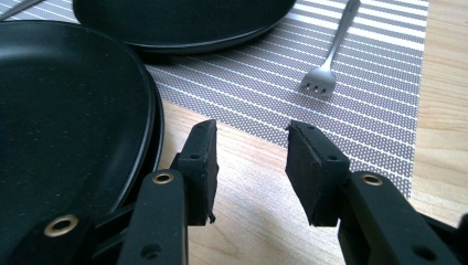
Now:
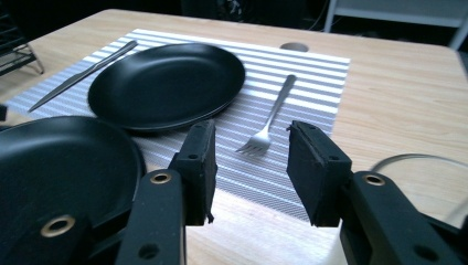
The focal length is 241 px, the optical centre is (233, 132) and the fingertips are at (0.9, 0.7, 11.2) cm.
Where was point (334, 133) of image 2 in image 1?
[425, 75]
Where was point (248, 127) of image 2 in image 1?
[302, 60]
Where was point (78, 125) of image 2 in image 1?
[56, 34]
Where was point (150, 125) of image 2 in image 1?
[162, 44]
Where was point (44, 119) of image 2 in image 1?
[3, 21]
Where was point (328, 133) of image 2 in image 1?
[415, 75]
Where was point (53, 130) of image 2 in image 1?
[18, 40]
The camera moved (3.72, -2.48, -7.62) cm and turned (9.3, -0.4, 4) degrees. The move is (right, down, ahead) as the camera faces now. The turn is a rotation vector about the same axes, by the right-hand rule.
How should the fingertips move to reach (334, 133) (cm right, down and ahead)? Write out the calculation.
Match in image 1: (425, 75)
Lens distortion: small
With the camera's turn undone = (425, 75) rotated by (-9.3, 0.4, -4) degrees = (419, 102)
Disparity in x = 419 - 334 = 85 px
Pixels from centre = 419 - 233 = 186 px
Depth = (focal length * move right - pixels from centre * move ahead) / disparity = (241 * 3.72 - 186 * (-7.62)) / 85 = (896.52 - (-1417.32)) / 85 = 2313.84 / 85 = 27.2 cm
Right of the camera ≈ 11.6 cm
Down from the camera ≈ 0.1 cm
From the fingertips = (right, down, depth) - fingertips = (11.6, 0.1, 27.2) - (0.9, 0.7, 11.2) = (10.7, -0.6, 16.0) cm
Is that point where the fingertips would close? no
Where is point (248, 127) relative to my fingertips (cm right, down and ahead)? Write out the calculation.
Match in image 1: (302, 60)
Lens distortion: small
With the camera's turn undone = (302, 60) rotated by (-9.3, 0.4, -4) degrees = (298, 96)
Disparity in x = 298 - 248 = 50 px
Pixels from centre = 298 - 233 = 65 px
Depth = (focal length * move right - pixels from centre * move ahead) / disparity = (241 * 3.72 - 65 * (-7.62)) / 50 = (896.52 - (-495.3)) / 50 = 1391.82 / 50 = 27.8 cm
Right of the camera = (x - centre x) * depth / focal length = (248 - 233) * 27.8 / 241 = 1.7 cm
Down from the camera = (y - centre y) * depth / focal length = (127 - 132) * 27.8 / 241 = -0.6 cm
From the fingertips = (right, down, depth) - fingertips = (1.7, -0.6, 27.8) - (0.9, 0.7, 11.2) = (0.8, -1.3, 16.6) cm
Is that point where the fingertips would close? no
